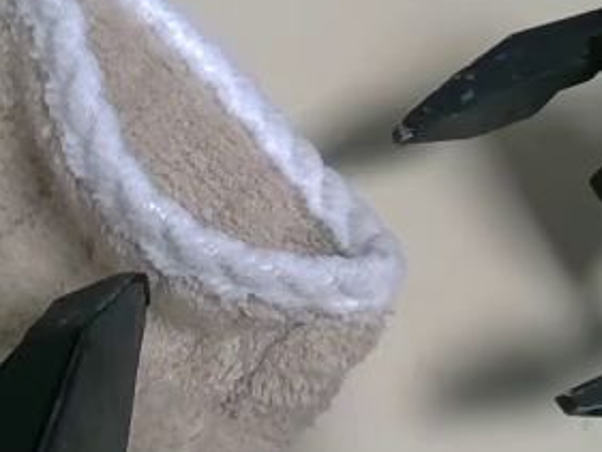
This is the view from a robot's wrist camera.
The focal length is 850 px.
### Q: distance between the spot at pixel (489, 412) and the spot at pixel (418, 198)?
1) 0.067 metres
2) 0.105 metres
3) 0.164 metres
1)

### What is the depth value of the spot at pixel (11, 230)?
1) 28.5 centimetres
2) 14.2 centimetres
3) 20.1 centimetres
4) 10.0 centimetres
2)

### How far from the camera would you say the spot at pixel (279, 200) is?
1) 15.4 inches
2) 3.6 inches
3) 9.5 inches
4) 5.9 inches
4)

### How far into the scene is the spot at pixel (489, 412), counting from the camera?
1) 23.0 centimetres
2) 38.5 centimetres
1)

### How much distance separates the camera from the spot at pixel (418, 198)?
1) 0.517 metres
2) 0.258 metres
2)

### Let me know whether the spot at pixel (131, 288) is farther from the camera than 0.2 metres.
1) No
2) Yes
1)

